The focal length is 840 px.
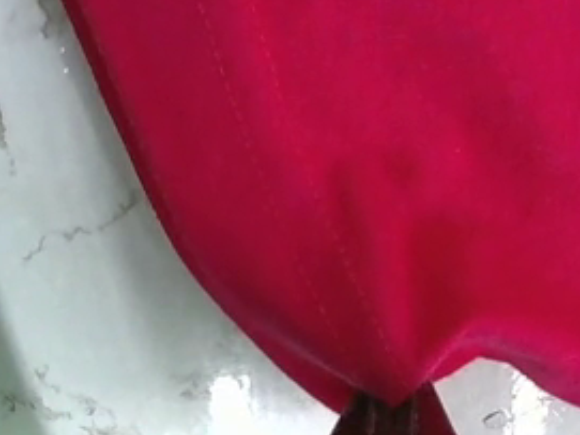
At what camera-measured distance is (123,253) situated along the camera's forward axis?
13.6 centimetres

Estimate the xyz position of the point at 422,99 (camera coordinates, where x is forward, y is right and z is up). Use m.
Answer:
(0.124, 0.020, 0.017)

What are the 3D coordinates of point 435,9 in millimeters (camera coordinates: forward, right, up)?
(117, 20, 28)

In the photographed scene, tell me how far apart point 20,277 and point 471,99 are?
0.075 m

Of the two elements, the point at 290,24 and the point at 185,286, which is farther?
the point at 185,286

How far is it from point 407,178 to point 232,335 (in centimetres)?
4.2

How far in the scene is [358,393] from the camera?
0.133 m

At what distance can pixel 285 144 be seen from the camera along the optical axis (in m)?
0.123

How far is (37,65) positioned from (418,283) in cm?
6.4

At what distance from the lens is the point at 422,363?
0.138 metres

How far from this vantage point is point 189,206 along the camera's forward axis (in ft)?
0.417

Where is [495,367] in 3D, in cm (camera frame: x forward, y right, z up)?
(15.4, 3.9, -2.8)

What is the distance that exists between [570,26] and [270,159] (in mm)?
47

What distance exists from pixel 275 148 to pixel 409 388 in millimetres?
44

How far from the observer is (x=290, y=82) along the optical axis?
0.120 meters

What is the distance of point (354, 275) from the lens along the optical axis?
131 mm

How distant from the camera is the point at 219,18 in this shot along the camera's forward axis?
114 millimetres

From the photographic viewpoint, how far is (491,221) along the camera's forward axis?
13.4 centimetres

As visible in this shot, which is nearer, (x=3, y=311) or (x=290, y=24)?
(x=290, y=24)

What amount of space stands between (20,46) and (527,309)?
8.8 centimetres
